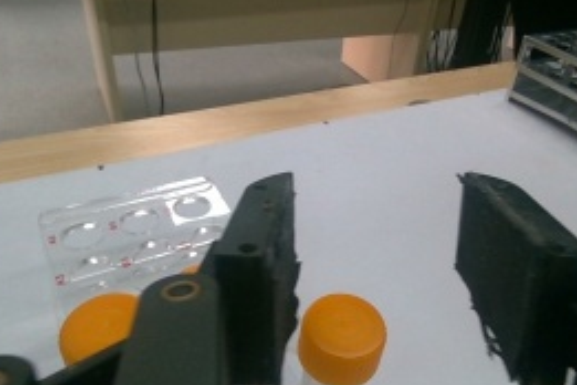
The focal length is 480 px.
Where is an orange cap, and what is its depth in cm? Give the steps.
Pixel: (343, 333)
Endpoints: (326, 384), (355, 296)
Size in the image = √((355 - 326)² + (384 - 296)²) = 93 px
Real size ≈ 2.2 cm
Distance from the camera = focal length × real size / size in the image = 480 × 2.2 / 93 = 11.4 cm
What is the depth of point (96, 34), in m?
1.431
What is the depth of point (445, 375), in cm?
24.8
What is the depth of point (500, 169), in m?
0.416
